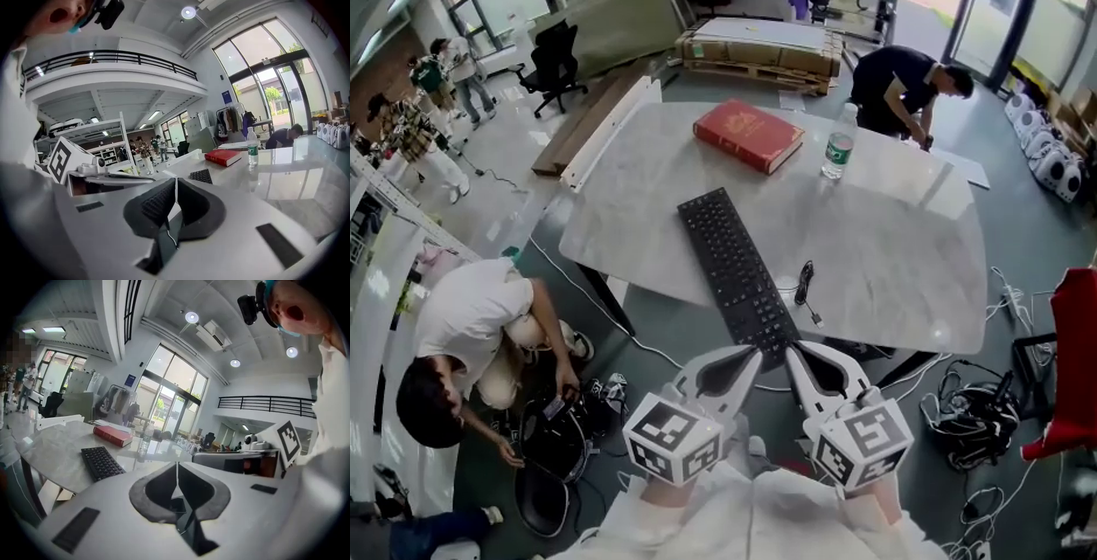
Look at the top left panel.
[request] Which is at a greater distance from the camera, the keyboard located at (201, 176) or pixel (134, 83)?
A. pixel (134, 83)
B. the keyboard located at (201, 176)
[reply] A
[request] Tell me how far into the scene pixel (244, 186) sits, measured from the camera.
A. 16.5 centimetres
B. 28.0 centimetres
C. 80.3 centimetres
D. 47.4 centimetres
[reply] B
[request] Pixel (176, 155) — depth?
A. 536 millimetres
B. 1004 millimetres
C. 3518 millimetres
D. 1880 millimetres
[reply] C
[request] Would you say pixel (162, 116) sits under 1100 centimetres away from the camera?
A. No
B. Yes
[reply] B
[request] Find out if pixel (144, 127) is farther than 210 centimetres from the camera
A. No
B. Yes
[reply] B
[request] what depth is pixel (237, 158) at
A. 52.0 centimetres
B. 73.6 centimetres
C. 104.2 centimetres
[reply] A
